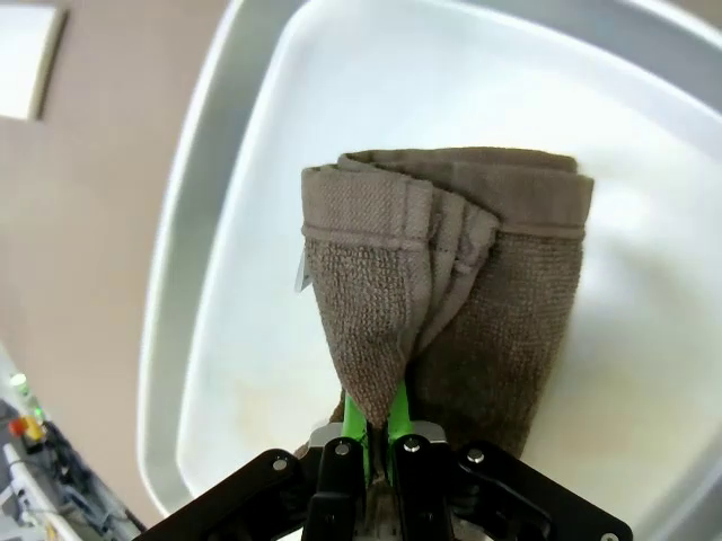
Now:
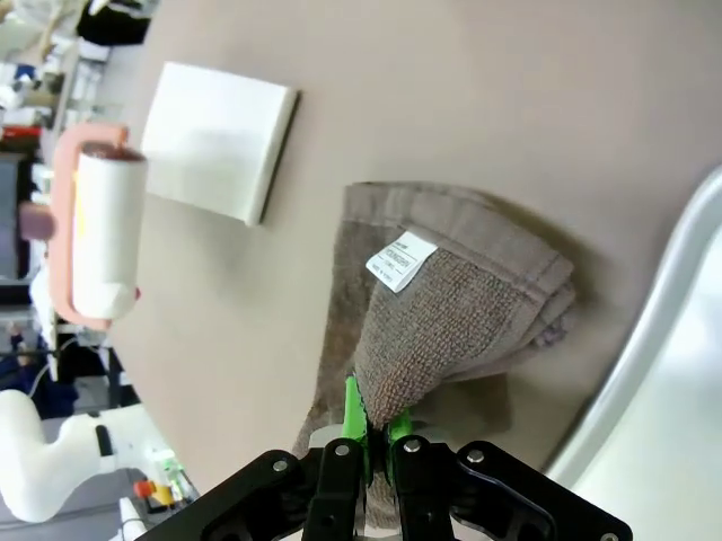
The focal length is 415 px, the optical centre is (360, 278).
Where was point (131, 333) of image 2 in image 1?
out of view
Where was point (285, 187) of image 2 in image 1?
[51, 88]
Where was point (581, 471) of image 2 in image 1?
[199, 247]
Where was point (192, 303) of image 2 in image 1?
[5, 207]
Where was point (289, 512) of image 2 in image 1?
on the gripper
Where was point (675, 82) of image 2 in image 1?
out of view
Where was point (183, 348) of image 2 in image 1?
[2, 250]
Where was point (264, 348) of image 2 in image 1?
[40, 222]
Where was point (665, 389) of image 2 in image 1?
[249, 159]
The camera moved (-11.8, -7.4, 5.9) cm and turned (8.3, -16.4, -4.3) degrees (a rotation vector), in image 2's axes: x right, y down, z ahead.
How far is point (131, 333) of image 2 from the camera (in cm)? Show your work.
In image 1: out of view, so can't triangulate
Depth by eye ≈ 52.6 cm
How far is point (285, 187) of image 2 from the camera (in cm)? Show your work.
In image 1: (51, 88)
Lens distortion: too large to triangulate
Depth by eye ≈ 28.8 cm
